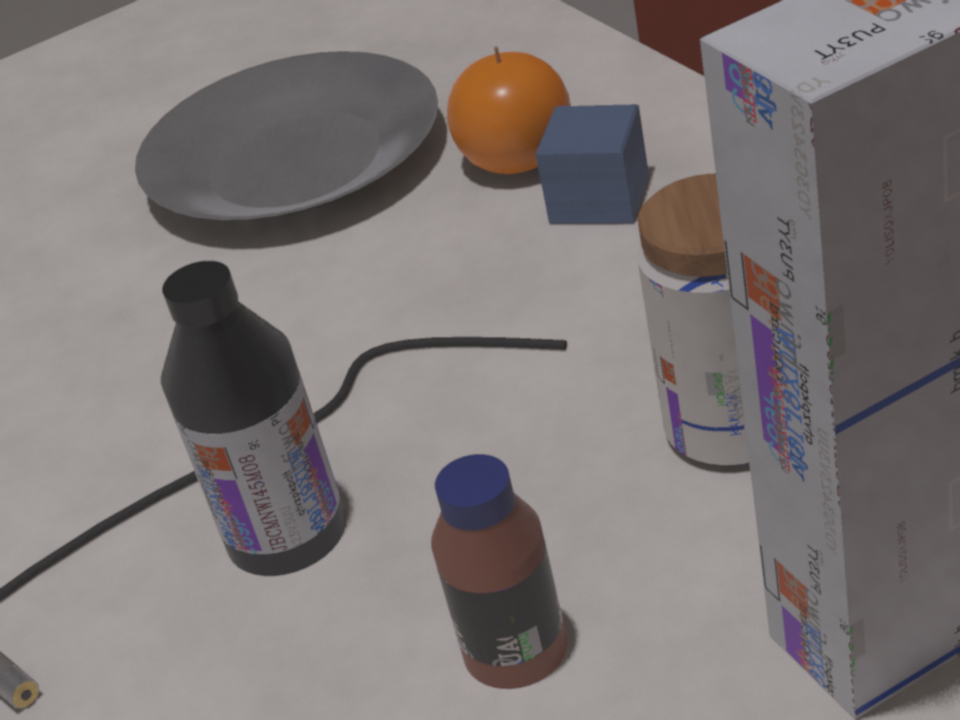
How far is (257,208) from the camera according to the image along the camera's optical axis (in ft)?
3.381

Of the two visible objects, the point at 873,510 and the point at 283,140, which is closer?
the point at 873,510

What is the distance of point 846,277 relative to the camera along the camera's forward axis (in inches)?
20.92

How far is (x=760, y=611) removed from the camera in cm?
71.2

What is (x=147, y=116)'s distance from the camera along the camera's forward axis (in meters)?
1.160

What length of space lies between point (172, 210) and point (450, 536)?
41.6 centimetres

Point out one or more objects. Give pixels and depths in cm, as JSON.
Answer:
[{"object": "bottle", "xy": [496, 575], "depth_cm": 66.3}, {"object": "block", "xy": [593, 164], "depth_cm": 93.1}]

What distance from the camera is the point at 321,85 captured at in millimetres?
1122

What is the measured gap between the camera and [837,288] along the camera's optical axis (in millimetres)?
532

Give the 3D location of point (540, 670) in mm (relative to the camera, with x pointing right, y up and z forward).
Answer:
(25, -130, 702)

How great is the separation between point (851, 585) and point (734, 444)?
16.1 centimetres

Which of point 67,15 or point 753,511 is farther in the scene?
point 67,15

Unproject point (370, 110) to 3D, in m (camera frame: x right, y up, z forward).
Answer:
(-0.071, 0.162, 1.095)

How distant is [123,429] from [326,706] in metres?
0.242

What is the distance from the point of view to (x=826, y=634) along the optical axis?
2.126 feet

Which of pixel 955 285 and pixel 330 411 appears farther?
pixel 330 411

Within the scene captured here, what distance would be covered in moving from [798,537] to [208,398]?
0.841 ft

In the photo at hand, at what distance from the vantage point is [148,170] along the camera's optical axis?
1057mm
